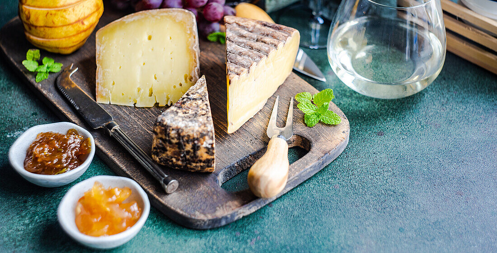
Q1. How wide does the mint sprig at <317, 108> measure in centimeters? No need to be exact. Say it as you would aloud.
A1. Four centimetres

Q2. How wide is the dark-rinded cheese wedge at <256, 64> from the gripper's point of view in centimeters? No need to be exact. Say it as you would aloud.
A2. Seven centimetres

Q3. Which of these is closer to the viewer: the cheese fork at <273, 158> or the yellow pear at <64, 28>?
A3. The cheese fork

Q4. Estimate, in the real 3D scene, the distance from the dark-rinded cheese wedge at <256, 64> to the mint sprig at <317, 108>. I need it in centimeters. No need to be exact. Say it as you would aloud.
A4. Eight centimetres

